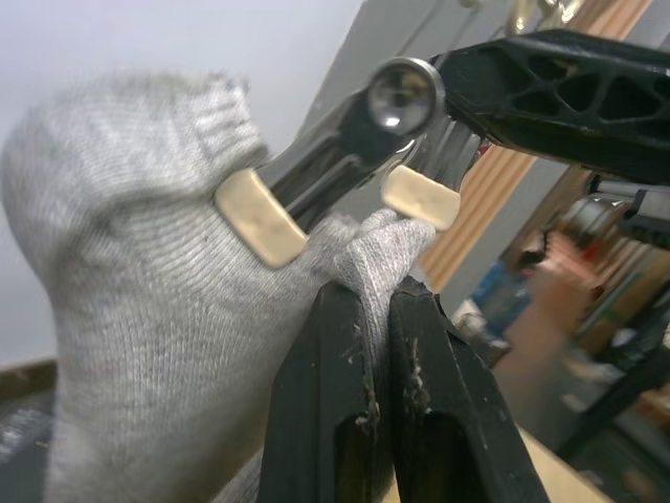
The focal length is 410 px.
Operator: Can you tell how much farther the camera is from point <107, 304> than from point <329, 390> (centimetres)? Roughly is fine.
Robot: Approximately 2 cm.
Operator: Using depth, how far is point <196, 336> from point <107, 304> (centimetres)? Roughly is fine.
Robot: Around 2 cm.
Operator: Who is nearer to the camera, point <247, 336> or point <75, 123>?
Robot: Point <75, 123>.
